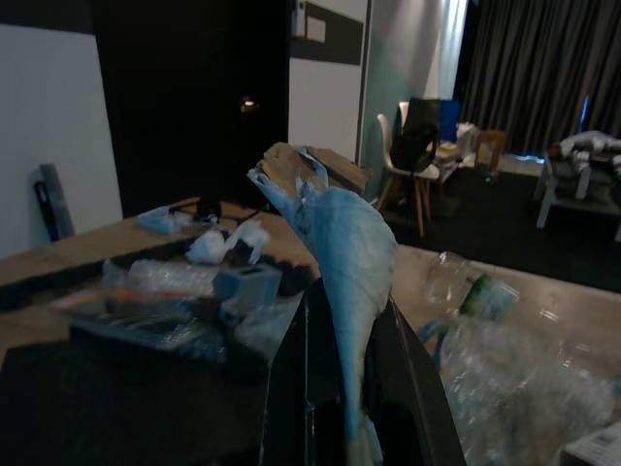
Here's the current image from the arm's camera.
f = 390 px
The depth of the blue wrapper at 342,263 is 3.1 inches.
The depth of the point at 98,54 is 37.3 inches.
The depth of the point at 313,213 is 3.7 inches.
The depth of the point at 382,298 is 3.1 inches.
